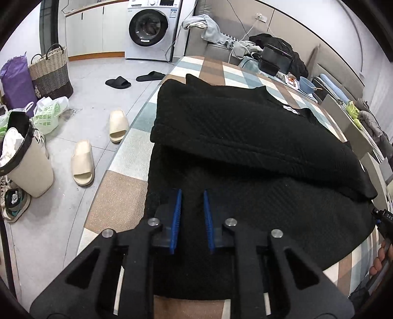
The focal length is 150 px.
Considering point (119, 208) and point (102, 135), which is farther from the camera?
point (102, 135)

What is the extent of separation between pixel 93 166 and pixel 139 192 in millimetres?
687

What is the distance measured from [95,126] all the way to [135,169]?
3.001 feet

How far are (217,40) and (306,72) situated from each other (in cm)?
122.9

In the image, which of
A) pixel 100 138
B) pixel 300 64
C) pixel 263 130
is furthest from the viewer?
pixel 300 64

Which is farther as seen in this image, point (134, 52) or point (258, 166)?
point (134, 52)

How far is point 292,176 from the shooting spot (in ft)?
0.51

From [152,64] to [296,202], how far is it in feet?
6.58

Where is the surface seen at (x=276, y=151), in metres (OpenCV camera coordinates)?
(0.093, -0.006, 0.148)

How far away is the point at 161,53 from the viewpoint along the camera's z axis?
1596mm

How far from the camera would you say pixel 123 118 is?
2.826ft

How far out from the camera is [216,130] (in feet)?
0.45

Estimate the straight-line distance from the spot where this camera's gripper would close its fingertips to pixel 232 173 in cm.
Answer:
4.9

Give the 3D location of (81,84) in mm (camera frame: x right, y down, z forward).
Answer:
(-1173, -776, 1161)

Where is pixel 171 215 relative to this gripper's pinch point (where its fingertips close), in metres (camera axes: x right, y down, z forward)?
(-0.012, 0.000, -0.046)

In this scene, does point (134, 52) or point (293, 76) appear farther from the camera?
point (134, 52)

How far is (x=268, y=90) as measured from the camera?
385mm

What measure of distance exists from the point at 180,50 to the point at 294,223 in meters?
2.05

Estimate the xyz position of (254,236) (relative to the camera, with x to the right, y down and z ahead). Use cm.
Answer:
(3.2, 4.0, 6.5)

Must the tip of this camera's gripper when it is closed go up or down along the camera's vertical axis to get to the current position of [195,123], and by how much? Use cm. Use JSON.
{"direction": "up", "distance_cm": 6.5}

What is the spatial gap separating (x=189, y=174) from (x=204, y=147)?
28mm

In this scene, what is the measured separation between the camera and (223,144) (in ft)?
0.45

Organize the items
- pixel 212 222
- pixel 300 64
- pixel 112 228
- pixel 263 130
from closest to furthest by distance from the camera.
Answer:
pixel 212 222, pixel 112 228, pixel 263 130, pixel 300 64

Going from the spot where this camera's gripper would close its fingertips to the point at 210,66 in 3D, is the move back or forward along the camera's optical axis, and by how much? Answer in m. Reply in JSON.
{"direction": "forward", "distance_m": 0.273}

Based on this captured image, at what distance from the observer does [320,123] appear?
314 mm

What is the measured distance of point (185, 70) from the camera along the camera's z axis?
1.099ft

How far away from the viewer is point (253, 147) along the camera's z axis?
143mm
